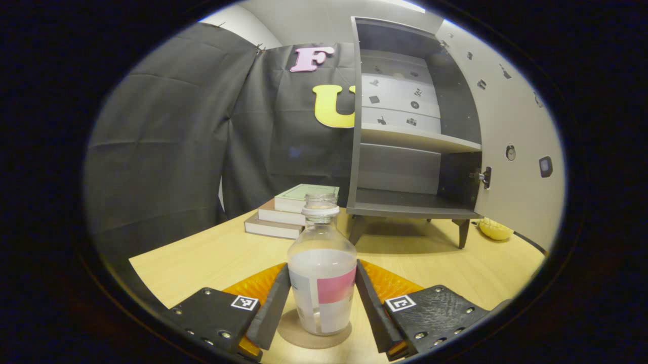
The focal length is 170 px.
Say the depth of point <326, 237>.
Somewhere near 11.5 centimeters.

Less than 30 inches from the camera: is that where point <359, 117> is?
yep

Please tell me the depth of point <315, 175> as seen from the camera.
Depth: 91.4 centimeters.

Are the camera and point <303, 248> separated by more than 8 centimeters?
yep

